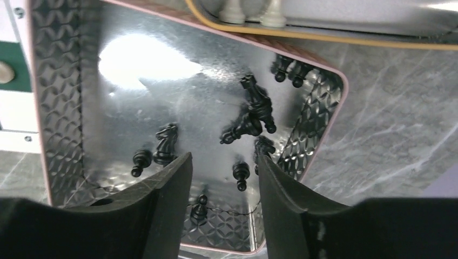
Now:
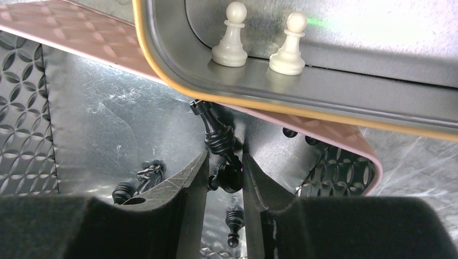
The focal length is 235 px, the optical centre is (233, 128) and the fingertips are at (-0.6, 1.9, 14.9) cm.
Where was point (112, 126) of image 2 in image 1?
[135, 92]
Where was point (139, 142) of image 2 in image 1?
[157, 105]
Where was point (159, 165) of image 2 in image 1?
[174, 126]
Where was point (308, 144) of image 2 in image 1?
[295, 87]
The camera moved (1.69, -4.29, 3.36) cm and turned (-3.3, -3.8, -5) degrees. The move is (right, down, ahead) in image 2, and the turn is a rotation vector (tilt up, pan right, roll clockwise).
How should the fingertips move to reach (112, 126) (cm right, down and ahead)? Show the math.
Match in image 1: (135, 92)
Lens distortion: small
Corrected for the turn = (135, 92) rotated by (3.3, 3.8, 5) degrees = (156, 71)
Disparity in y = 71 - 126 = -55 px
Pixels from centre = 71 - 128 = -57 px
Depth = (focal length × move down - pixels from centre × move ahead) / disparity = (235 × (-4.29) - (-57) × 3.36) / (-55) = (-1008.15 - (-191.52)) / (-55) = -816.63 / (-55) = 14.8 cm
Right of the camera = (x - centre x) × depth / focal length = (112 - 233) × 14.8 / 235 = -7.6 cm
Down from the camera = (y - centre y) × depth / focal length = (126 - 128) × 14.8 / 235 = -0.1 cm
From the fingertips = (right, down, depth) - fingertips = (-7.6, -0.1, 14.8) - (-0.6, 1.9, 14.9) = (-7.0, -2.0, -0.1) cm
Is that point where the fingertips would close? no
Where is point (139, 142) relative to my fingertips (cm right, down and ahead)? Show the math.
Match in image 1: (157, 105)
Lens distortion: small
Corrected for the turn = (157, 105) rotated by (3.3, 3.8, 5) degrees = (176, 86)
Disparity in y = 86 - 142 = -56 px
Pixels from centre = 86 - 128 = -42 px
Depth = (focal length × move down - pixels from centre × move ahead) / disparity = (235 × (-4.29) - (-42) × 3.36) / (-56) = (-1008.15 - (-141.12)) / (-56) = -867.03 / (-56) = 15.5 cm
Right of the camera = (x - centre x) × depth / focal length = (139 - 233) × 15.5 / 235 = -6.2 cm
Down from the camera = (y - centre y) × depth / focal length = (142 - 128) × 15.5 / 235 = 0.9 cm
From the fingertips = (right, down, depth) - fingertips = (-6.2, 0.9, 15.5) - (-0.6, 1.9, 14.9) = (-5.6, -1.0, 0.6) cm
Is that point where the fingertips would close? no
